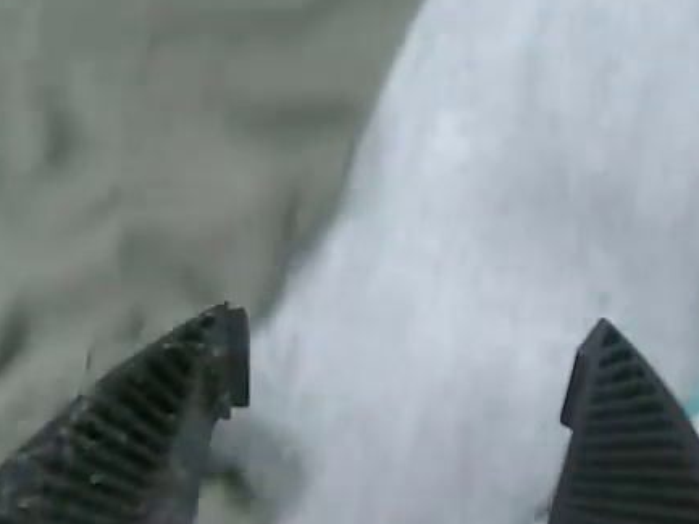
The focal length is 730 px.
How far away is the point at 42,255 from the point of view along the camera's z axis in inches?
8.21

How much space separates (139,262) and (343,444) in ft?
0.293

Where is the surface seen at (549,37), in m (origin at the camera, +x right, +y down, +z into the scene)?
(0.053, -0.059, 0.197)

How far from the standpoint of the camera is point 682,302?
0.231 meters

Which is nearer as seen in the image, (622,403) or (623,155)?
(622,403)

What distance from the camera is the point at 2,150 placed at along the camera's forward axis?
0.642 feet

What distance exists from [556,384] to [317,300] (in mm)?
81

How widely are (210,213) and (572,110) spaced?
0.342 feet

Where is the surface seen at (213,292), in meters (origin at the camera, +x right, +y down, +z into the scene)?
(-0.041, 0.009, 0.218)

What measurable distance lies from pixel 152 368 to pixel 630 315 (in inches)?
6.48

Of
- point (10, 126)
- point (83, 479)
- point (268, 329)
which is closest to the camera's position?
point (83, 479)

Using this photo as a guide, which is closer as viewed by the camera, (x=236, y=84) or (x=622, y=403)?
(x=622, y=403)

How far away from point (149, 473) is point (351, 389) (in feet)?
0.474

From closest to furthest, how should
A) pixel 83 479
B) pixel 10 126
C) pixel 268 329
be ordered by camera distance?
pixel 83 479 → pixel 10 126 → pixel 268 329

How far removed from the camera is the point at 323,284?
0.219m

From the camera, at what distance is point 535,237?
0.717ft

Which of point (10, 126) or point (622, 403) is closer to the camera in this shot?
point (622, 403)

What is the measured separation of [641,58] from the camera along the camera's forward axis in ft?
0.658

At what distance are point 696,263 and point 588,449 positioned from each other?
14.7cm

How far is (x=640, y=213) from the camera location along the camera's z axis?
0.218 m

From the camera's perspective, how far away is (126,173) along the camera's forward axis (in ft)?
0.660

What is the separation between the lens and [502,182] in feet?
0.693

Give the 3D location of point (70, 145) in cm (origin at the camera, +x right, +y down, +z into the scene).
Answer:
(-7.7, -3.2, 19.7)
